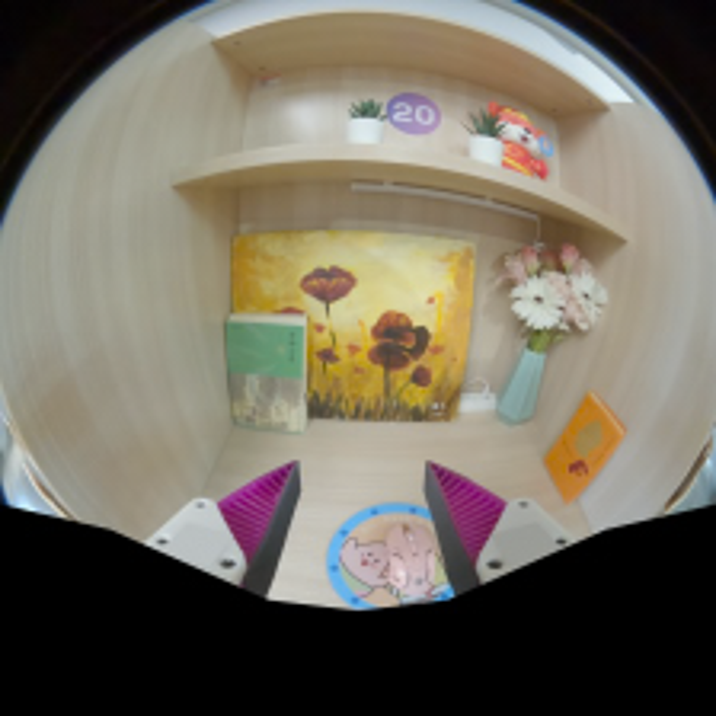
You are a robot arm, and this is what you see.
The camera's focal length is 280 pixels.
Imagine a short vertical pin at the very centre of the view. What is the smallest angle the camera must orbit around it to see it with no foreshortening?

29 degrees

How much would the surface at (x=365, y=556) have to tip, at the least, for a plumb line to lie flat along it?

90 degrees

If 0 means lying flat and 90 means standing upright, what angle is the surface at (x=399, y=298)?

78 degrees

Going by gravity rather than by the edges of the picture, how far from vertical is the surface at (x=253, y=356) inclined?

14 degrees

